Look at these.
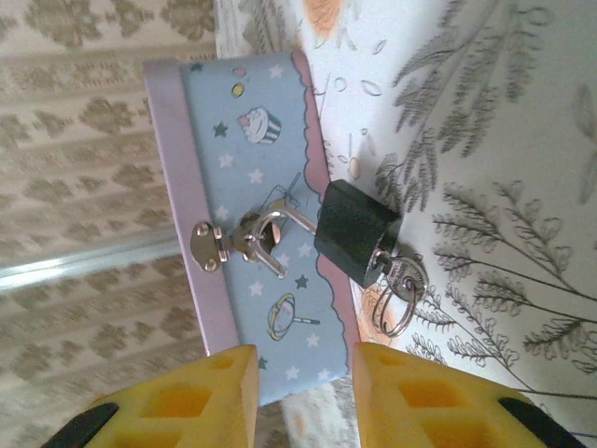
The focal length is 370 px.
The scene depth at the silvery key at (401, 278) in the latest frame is one hundred twenty-seven millimetres.
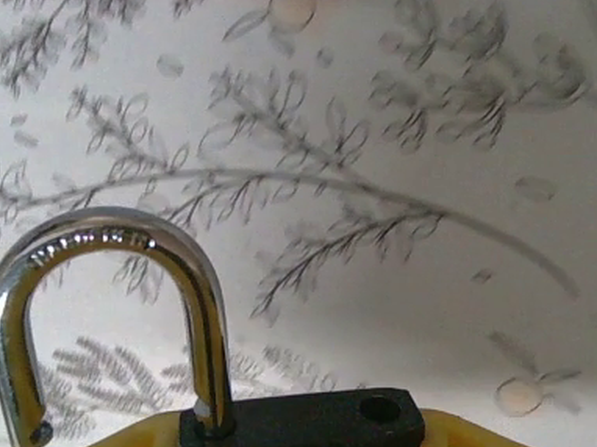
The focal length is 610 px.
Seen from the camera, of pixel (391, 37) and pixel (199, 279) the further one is pixel (391, 37).
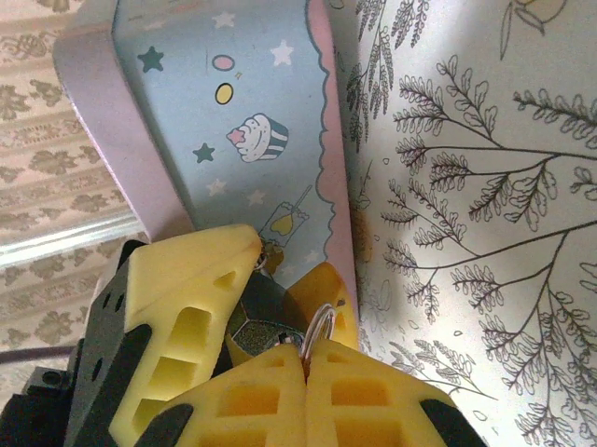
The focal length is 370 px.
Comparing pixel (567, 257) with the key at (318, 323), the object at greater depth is the key at (318, 323).
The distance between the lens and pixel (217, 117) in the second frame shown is one hundred twenty-six millimetres.
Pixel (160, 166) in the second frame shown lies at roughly one hundred twenty-nine millimetres from the camera.
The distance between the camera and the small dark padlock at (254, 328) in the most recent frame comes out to ninety-six millimetres.
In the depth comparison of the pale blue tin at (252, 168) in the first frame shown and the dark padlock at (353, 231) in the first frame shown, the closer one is the dark padlock.
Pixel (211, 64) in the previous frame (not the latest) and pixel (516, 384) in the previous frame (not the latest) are eighty-nine millimetres apart.
